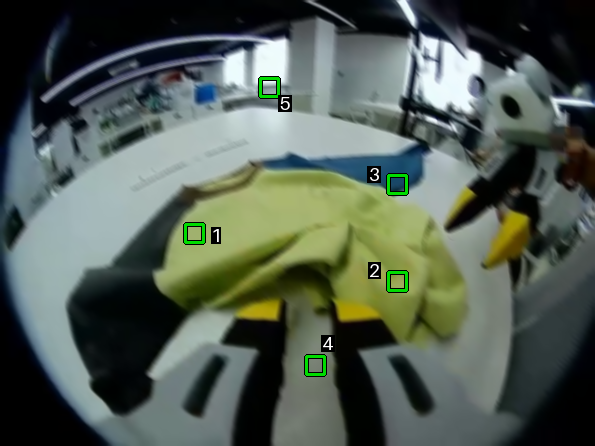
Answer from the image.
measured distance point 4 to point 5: 299 centimetres
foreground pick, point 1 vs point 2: point 2
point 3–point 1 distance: 29 centimetres
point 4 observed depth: 10 centimetres
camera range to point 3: 29 centimetres
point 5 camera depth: 230 centimetres
